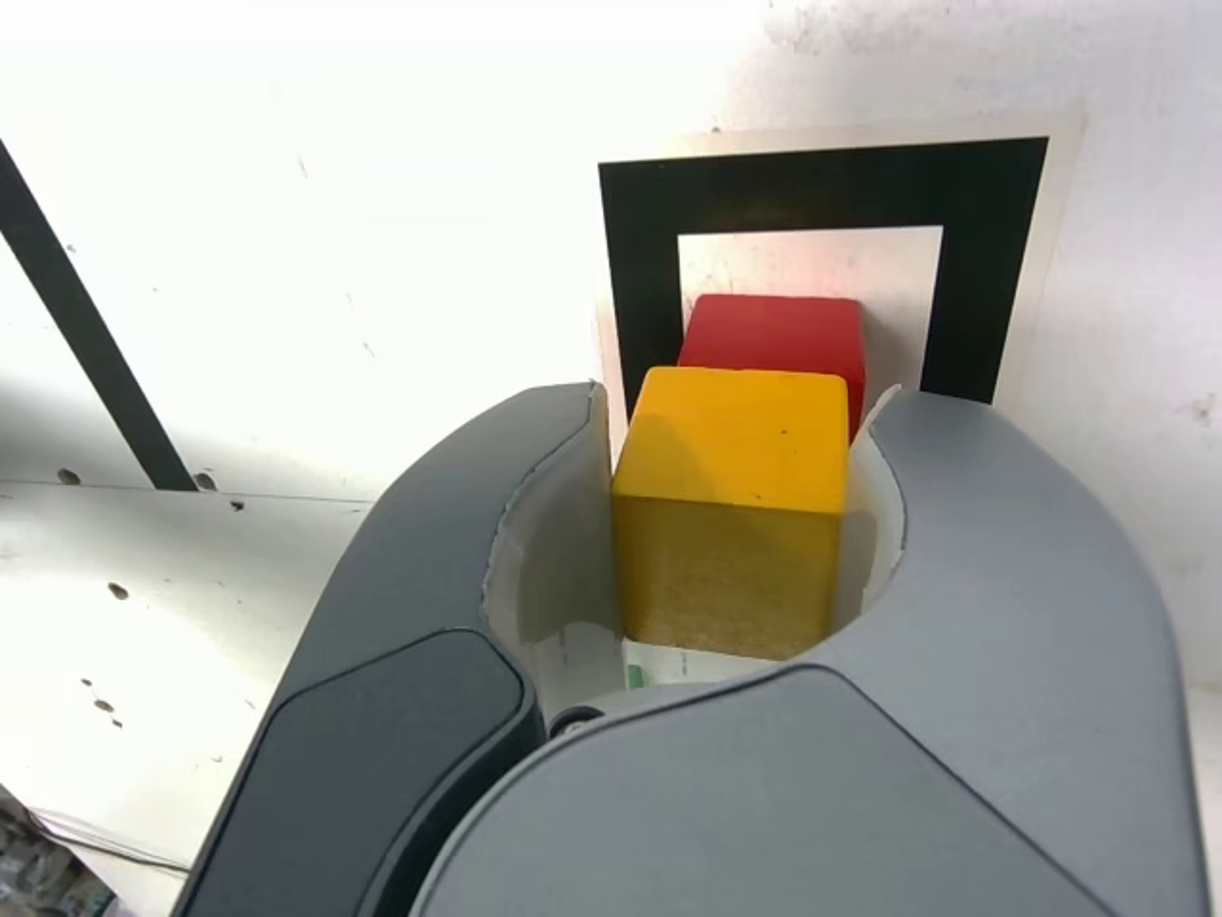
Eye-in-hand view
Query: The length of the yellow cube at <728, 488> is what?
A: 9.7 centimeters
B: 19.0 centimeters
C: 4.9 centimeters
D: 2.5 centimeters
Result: C
